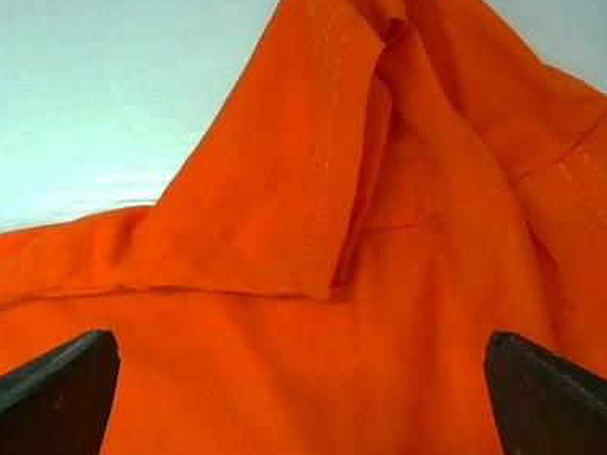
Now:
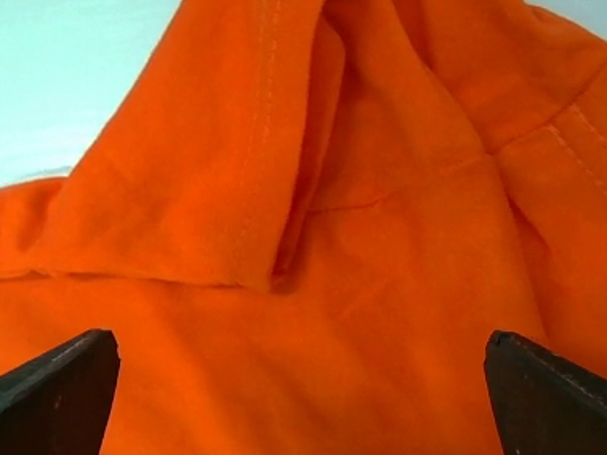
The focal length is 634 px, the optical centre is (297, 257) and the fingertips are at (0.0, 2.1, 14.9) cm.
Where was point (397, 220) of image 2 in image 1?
[434, 239]
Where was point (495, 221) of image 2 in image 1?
[514, 242]
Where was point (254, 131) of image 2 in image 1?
[316, 164]
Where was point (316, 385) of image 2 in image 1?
[364, 384]
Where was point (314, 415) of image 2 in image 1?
[362, 411]
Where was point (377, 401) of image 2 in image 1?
[414, 400]
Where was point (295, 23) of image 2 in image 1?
[353, 76]
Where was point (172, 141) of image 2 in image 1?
[244, 173]
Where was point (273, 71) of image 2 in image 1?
[332, 115]
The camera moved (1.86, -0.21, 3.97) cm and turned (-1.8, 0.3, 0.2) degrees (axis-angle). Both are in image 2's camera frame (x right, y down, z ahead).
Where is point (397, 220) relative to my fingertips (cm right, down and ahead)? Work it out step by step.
In image 1: (434, 239)
Lens distortion: small
With the camera's turn undone = (434, 239) rotated by (1.8, -0.3, -0.2) degrees = (431, 219)
Shift in x = 431 - 397 = 34 px
Pixels from centre = 431 - 297 = 134 px
Depth = (focal length * move right - pixels from centre * move ahead) / shift = (634 * 1.86 - 134 * 3.97) / 34 = (1179.24 - 531.98) / 34 = 647.26 / 34 = 19.0 cm
Right of the camera = (x - centre x) * depth / focal length = (397 - 297) * 19.0 / 634 = 3.0 cm
Down from the camera = (y - centre y) * depth / focal length = (220 - 257) * 19.0 / 634 = -1.1 cm
From the fingertips = (right, down, depth) - fingertips = (3.0, -1.1, 19.0) - (0.0, 2.1, 14.9) = (3.0, -3.2, 4.1) cm
Would the fingertips close on that exact spot? no
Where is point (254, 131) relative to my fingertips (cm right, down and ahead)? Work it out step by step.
In image 1: (316, 164)
Lens distortion: small
With the camera's turn undone = (316, 164) rotated by (1.8, -0.3, -0.2) degrees = (312, 144)
Shift in x = 312 - 254 = 58 px
Pixels from centre = 312 - 297 = 15 px
Depth = (focal length * move right - pixels from centre * move ahead) / shift = (634 * 1.86 - 15 * 3.97) / 58 = (1179.24 - 59.55) / 58 = 1119.69 / 58 = 19.3 cm
Right of the camera = (x - centre x) * depth / focal length = (254 - 297) * 19.3 / 634 = -1.3 cm
Down from the camera = (y - centre y) * depth / focal length = (131 - 257) * 19.3 / 634 = -3.8 cm
From the fingertips = (right, down, depth) - fingertips = (-1.3, -3.8, 19.3) - (0.0, 2.1, 14.9) = (-1.3, -5.9, 4.4) cm
Would the fingertips close on that exact spot? no
